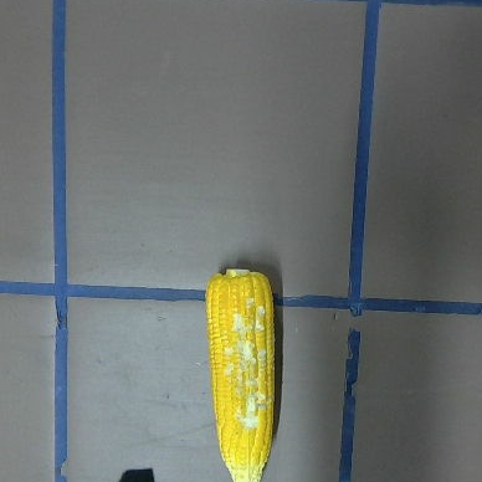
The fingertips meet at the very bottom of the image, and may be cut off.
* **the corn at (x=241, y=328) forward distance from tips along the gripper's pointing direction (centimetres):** 26.0
